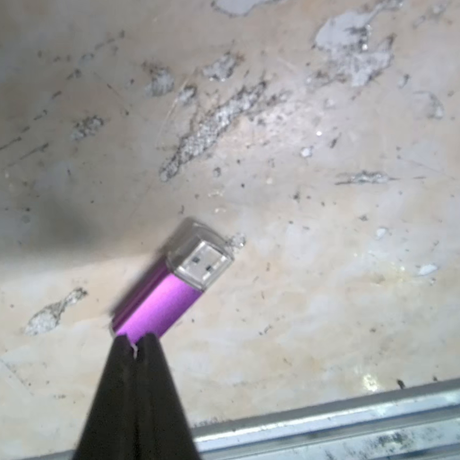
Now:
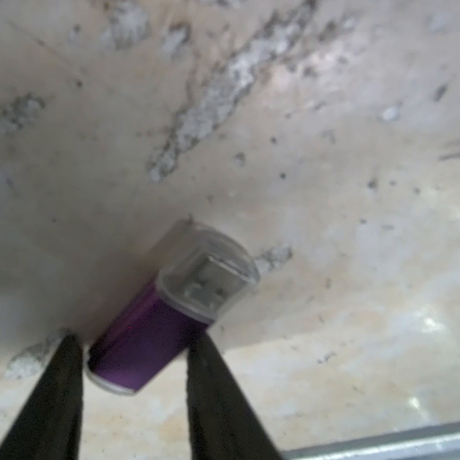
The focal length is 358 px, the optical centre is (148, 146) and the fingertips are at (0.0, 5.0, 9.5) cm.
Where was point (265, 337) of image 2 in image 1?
[224, 309]
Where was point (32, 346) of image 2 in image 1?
[52, 304]
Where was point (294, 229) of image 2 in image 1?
[247, 223]
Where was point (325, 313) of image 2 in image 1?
[265, 291]
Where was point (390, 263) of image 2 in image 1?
[308, 255]
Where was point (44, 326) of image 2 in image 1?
[67, 287]
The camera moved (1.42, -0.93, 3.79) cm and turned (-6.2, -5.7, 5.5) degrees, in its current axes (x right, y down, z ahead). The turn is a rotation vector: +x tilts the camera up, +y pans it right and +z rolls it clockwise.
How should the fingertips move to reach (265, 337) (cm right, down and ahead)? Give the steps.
Same point in image 1: (224, 309)
Lens distortion: small
Corrected for the turn = (224, 309) rotated by (6.2, 5.7, -5.5) degrees = (272, 259)
Parallax in y = 259 - 337 = -78 px
Pixels from centre = 259 - 146 = 113 px
Depth = (focal length × move down - pixels from centre × move ahead) / parallax = (358 × (-0.93) - 113 × 3.79) / (-78) = (-332.94 - 428.27) / (-78) = -761.21 / (-78) = 9.8 cm
Right of the camera ≈ 3.2 cm
Down from the camera ≈ 4.9 cm
From the fingertips = (right, down, depth) - fingertips = (3.2, 4.9, 9.8) - (0.0, 5.0, 9.5) = (3.2, -0.1, 0.3) cm
If I closed now, would that point be between the fingertips? maybe
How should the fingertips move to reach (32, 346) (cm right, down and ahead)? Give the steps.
Same point in image 1: (52, 304)
Lens distortion: small
Corrected for the turn = (52, 304) rotated by (6.2, 5.7, -5.5) degrees = (105, 263)
Parallax in y = 263 - 346 = -83 px
Pixels from centre = 263 - 146 = 117 px
Depth = (focal length × move down - pixels from centre × move ahead) / parallax = (358 × (-0.93) - 117 × 3.79) / (-83) = (-332.94 - 443.43) / (-83) = -776.37 / (-83) = 9.4 cm
Right of the camera ≈ -3.1 cm
Down from the camera ≈ 4.9 cm
From the fingertips = (right, down, depth) - fingertips = (-3.1, 4.9, 9.4) - (0.0, 5.0, 9.5) = (-3.1, -0.1, -0.1) cm
If I closed now, would that point be between the fingertips? maybe
